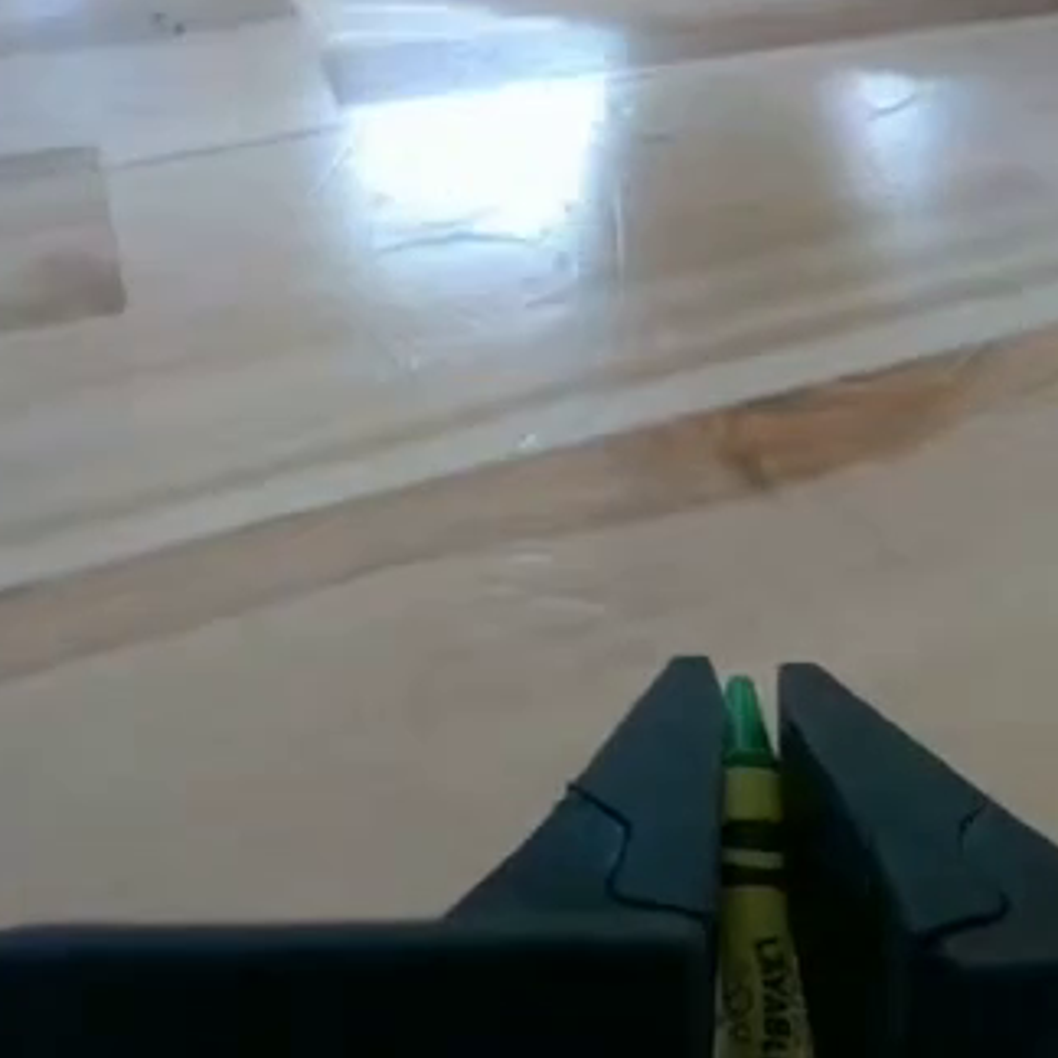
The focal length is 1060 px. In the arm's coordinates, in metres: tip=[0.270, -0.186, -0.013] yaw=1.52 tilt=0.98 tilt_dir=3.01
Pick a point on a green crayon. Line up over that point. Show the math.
Green crayon: pixel (749, 821)
Going straight down, the gripper lands at: (761, 718)
Error right in the image ~ -0.004 m
Error up in the image ~ -0.015 m
Image right, in the arm's axes = (cos(yaw), sin(yaw)) = (cos(1.52), sin(1.52)) = (0.051, 0.999)
Image up, in the arm's axes = (-sin(yaw), cos(yaw)) = (-0.999, 0.051)
Move = error right * image right + error up * image up = -0.004 * (0.051, 0.999) + (-0.015) * (-0.999, 0.051) = (0.015, -0.005) m
Target = tip + move = (0.270, -0.186) + (0.015, -0.005) = (0.285, -0.191) m
Length of the move = sqrt(0.015**2 + (-0.005)**2) = 0.016 m
Lined up before the move (within 0.02 m)? 0.016 < 0.02, so yes
